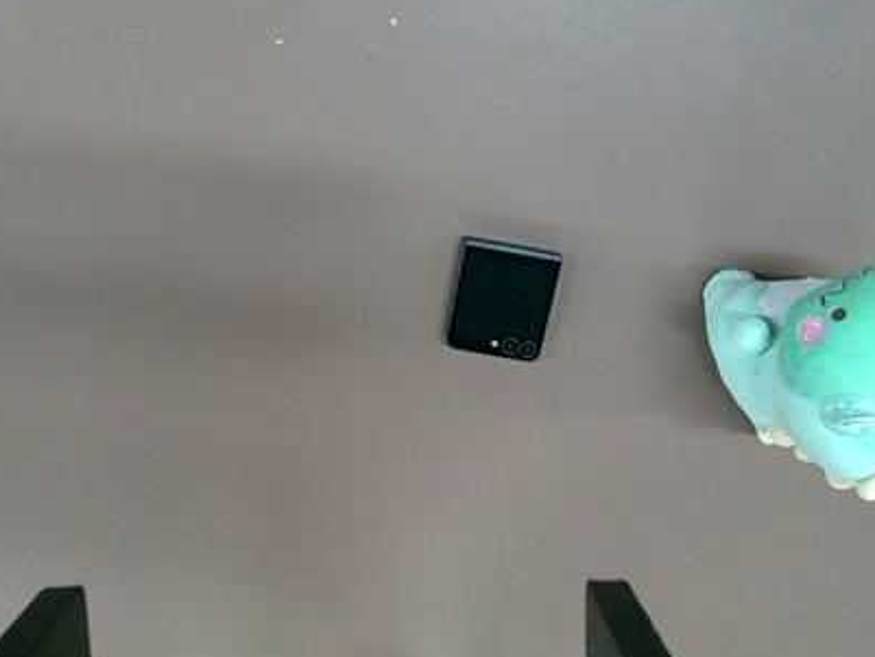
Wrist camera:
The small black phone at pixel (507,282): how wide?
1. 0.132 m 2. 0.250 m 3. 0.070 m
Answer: 3.
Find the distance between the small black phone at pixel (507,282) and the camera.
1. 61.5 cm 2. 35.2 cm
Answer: 1.
